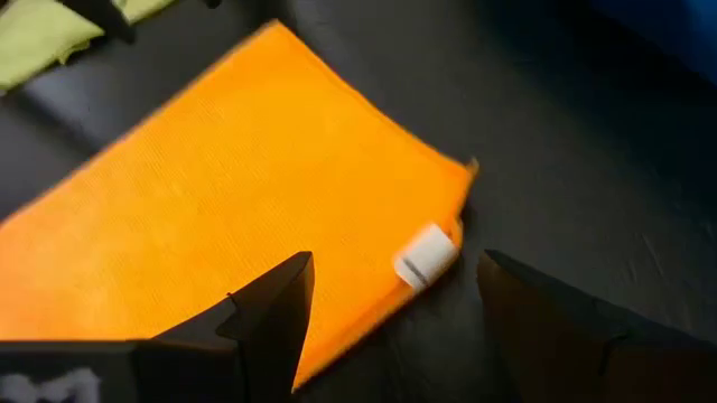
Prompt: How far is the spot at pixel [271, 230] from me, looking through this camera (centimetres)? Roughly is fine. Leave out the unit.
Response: 18

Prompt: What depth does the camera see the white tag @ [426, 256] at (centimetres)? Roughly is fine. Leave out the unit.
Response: 13

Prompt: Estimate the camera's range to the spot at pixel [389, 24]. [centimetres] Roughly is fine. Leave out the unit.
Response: 22

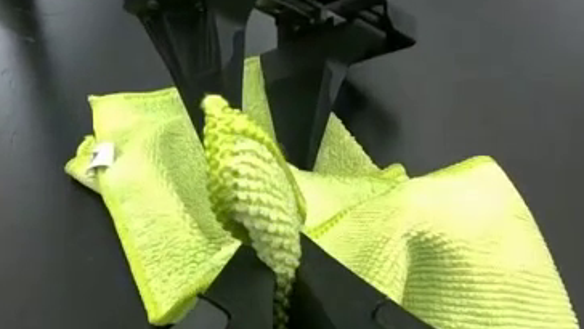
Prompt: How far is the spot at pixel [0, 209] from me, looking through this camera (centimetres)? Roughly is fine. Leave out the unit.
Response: 23

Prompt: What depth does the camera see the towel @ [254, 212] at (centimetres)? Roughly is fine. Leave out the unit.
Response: 9

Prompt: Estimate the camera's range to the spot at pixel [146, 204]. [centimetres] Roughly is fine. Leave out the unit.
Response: 22

